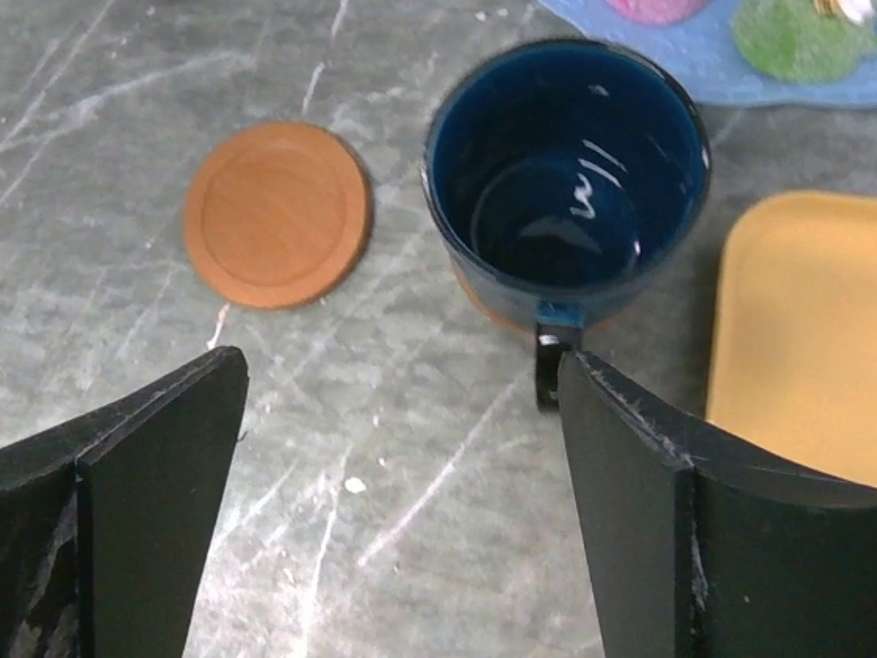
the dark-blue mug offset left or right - 63 millimeters right.
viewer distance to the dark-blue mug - 278 millimeters.
